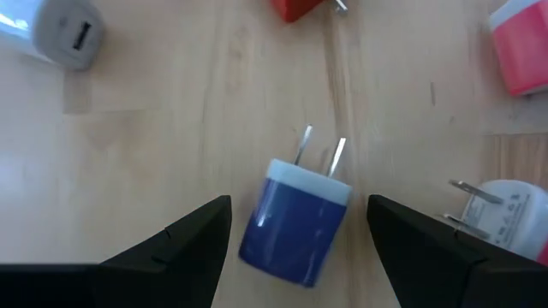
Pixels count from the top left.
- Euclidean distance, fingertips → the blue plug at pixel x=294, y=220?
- 1.1in
